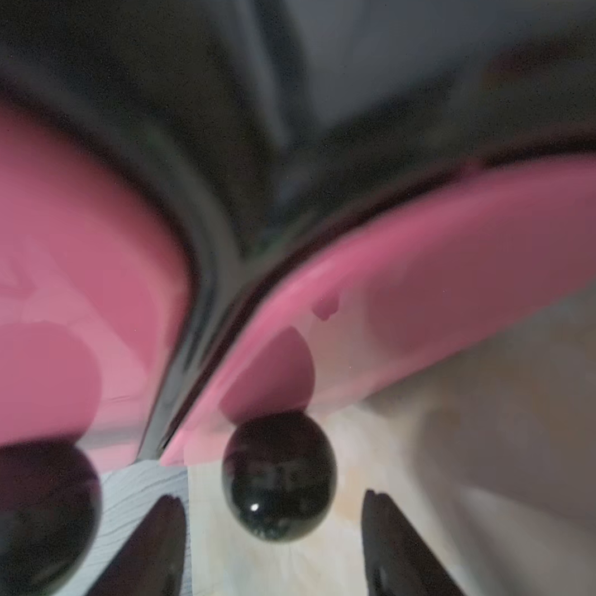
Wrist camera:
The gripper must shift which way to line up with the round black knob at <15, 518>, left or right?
left
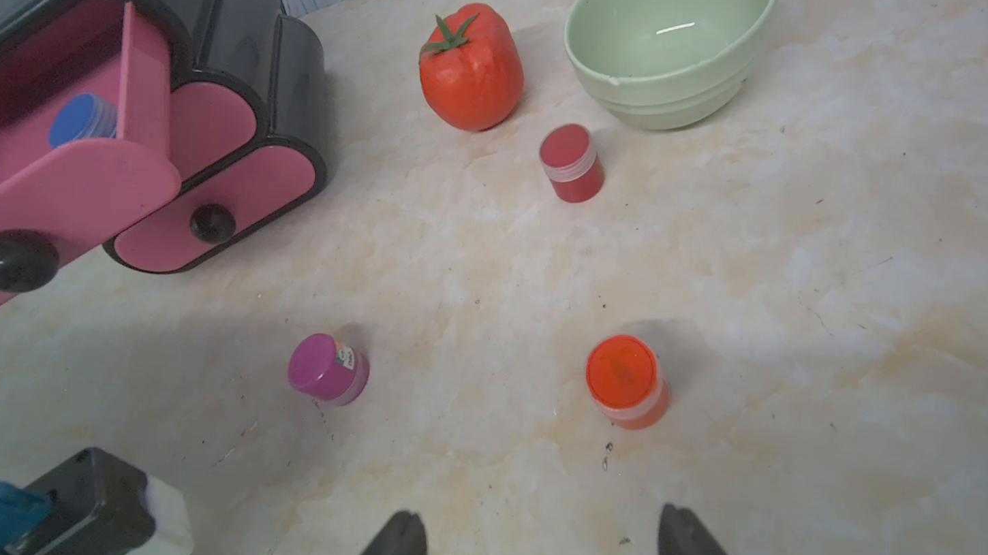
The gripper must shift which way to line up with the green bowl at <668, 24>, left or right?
right
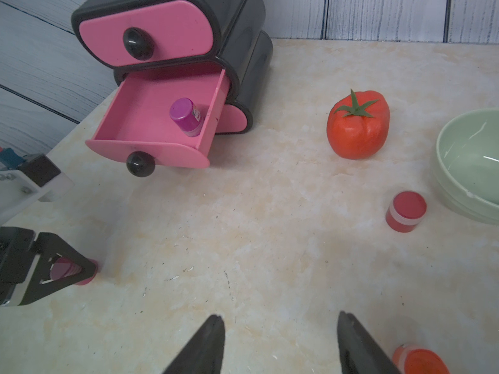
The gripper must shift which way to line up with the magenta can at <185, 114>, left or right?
left
